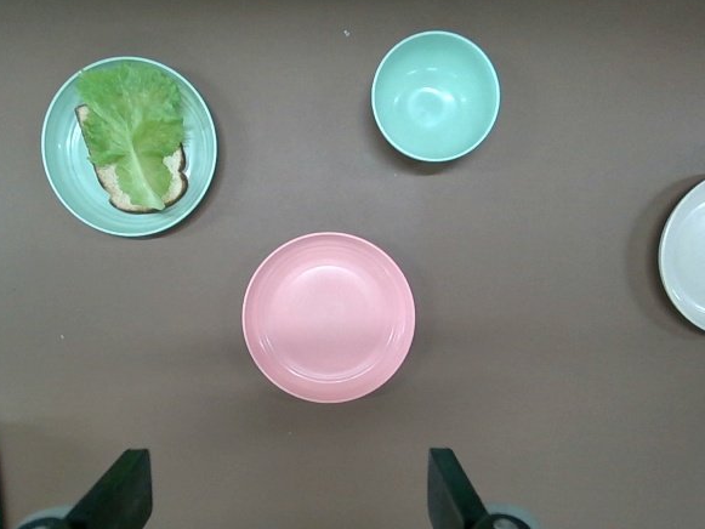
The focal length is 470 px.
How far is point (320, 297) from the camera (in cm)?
56.0
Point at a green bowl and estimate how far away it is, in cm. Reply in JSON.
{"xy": [436, 87], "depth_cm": 52.9}
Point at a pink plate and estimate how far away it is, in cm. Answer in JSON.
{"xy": [329, 301], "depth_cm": 56.0}
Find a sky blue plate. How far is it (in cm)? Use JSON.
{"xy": [72, 178], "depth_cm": 54.0}
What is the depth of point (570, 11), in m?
0.53
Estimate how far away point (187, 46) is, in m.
0.54
